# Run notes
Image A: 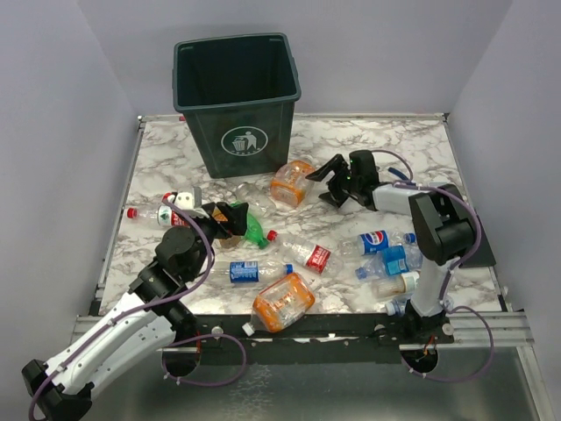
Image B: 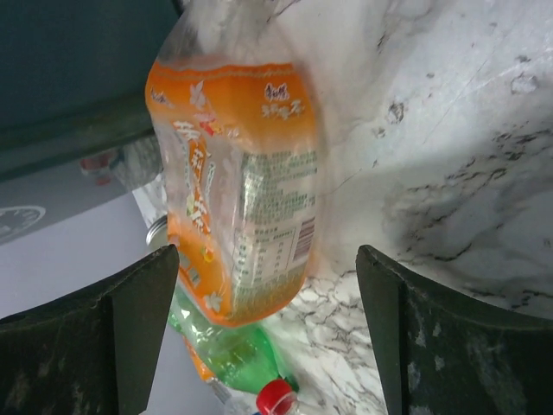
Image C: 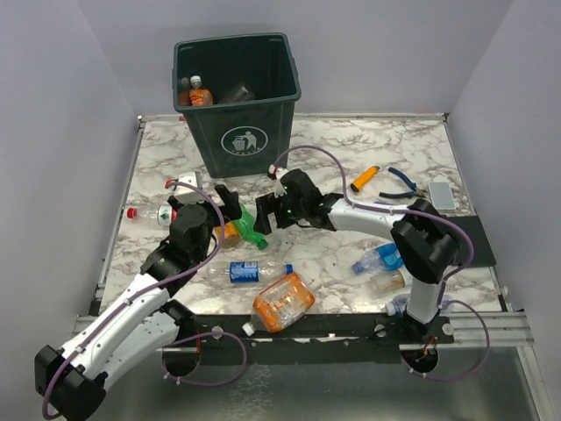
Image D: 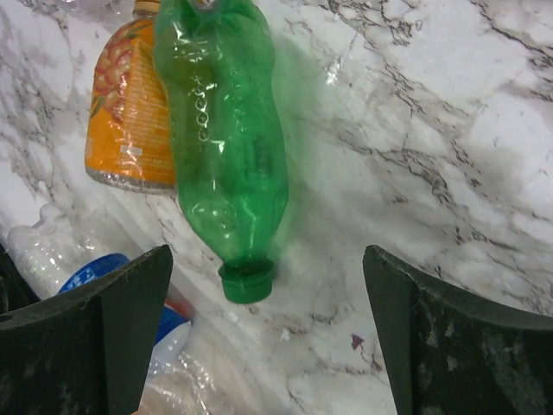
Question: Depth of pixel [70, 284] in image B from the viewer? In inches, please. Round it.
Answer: About 26 in

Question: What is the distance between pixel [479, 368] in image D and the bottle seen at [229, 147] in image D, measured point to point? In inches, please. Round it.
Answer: About 5 in

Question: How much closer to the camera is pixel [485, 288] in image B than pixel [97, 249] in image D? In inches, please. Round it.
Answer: 7 in

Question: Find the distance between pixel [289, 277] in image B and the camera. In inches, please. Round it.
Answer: About 7 in

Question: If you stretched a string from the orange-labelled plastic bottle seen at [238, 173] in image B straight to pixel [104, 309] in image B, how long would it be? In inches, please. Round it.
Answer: About 3 in

